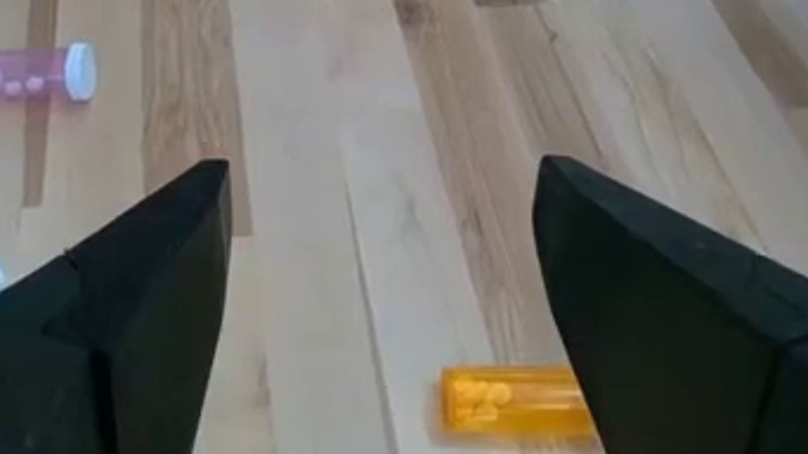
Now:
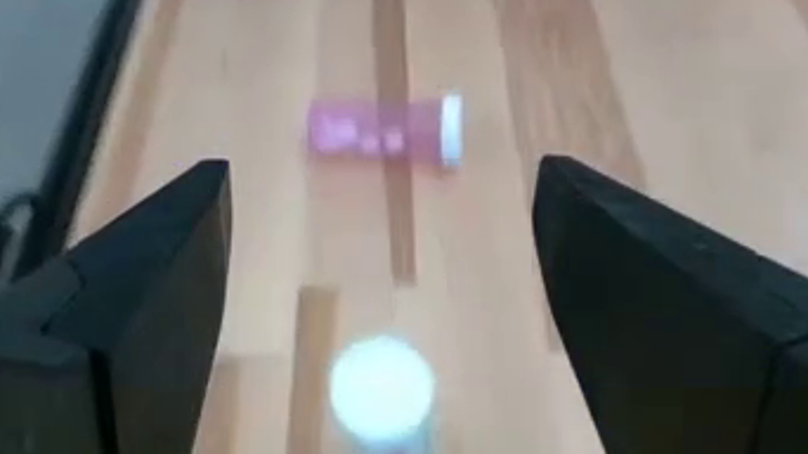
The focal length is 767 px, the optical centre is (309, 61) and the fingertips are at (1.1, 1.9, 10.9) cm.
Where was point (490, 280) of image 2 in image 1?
[103, 197]
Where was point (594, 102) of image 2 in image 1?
[210, 41]
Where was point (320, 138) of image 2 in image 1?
out of view
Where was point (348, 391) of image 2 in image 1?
out of view
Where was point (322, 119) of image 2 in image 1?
out of view
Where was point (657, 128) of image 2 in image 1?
[258, 61]
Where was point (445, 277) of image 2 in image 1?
[66, 198]
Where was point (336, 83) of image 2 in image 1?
out of view
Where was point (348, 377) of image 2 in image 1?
out of view
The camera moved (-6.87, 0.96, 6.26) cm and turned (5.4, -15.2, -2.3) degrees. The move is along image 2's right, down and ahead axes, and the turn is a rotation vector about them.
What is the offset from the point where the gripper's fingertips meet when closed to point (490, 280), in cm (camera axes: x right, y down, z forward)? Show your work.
Match in image 1: (103, 197)
Lens distortion: small
Without the rotation = (103, 197) rotated by (-5.4, 15.2, 2.3) degrees = (303, 263)
Parallax in x = 303 - 490 = -187 px
Pixels from centre = 303 - 309 = -6 px
Depth = (focal length * move right - pixels from centre * move ahead) / parallax = (767 * (-6.87) - (-6) * 6.26) / (-187) = (-5269.29 - (-37.56)) / (-187) = -5231.73 / (-187) = 28.0 cm
Right of the camera = (x - centre x) * depth / focal length = (490 - 309) * 28.0 / 767 = 6.6 cm
Down from the camera = (y - centre y) * depth / focal length = (280 - 61) * 28.0 / 767 = 8.0 cm
From the fingertips = (right, down, depth) - fingertips = (6.6, 8.0, 28.0) - (1.1, 1.9, 10.9) = (5.5, 6.1, 17.1) cm
Would the fingertips close on that exact spot? no
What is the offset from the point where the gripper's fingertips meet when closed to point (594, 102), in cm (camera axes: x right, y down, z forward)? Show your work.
Match in image 1: (210, 41)
Lens distortion: small
Without the rotation = (210, 41) rotated by (-5.4, 15.2, 2.3) degrees = (414, 114)
Parallax in x = 414 - 594 = -180 px
Pixels from centre = 414 - 309 = 105 px
Depth = (focal length * move right - pixels from centre * move ahead) / parallax = (767 * (-6.87) - 105 * 6.26) / (-180) = (-5269.29 - 657.3) / (-180) = -5926.59 / (-180) = 32.9 cm
Right of the camera = (x - centre x) * depth / focal length = (594 - 309) * 32.9 / 767 = 12.2 cm
Down from the camera = (y - centre y) * depth / focal length = (102 - 61) * 32.9 / 767 = 1.8 cm
From the fingertips = (right, down, depth) - fingertips = (12.2, 1.8, 32.9) - (1.1, 1.9, 10.9) = (11.1, -0.1, 22.0) cm
Would the fingertips close on that exact spot? no
